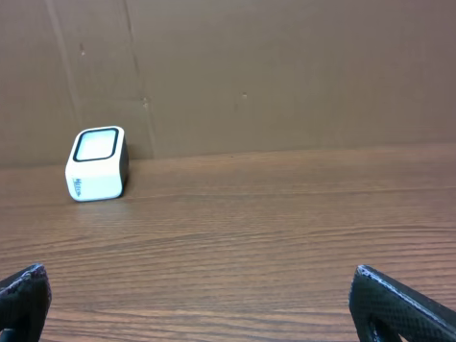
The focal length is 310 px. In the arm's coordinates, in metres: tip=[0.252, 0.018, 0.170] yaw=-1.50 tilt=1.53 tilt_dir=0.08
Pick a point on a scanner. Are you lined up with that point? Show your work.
Scanner: at (97, 163)
Spot straight below the gripper: below the picture
Offset right in the picture ≈ -0.180 m
Offset up in the picture ≈ 0.383 m
Picture right, in the arm's axes = (cos(yaw), sin(yaw)) = (cos(-1.50), sin(-1.50)) = (0.071, -0.997)
Picture up, in the arm's axes = (-sin(yaw), cos(yaw)) = (0.997, 0.071)
Move = offset right × picture right + offset up × picture up = -0.180 × (0.071, -0.997) + 0.383 × (0.997, 0.071) = (0.369, 0.207) m
Target = tip + move = (0.252, 0.018) + (0.369, 0.207) = (0.621, 0.225) m
Distance to move = √(0.369² + 0.207²) = 0.423 m
Lined up (within 0.02 m)? 0.423 ≥ 0.02, so no
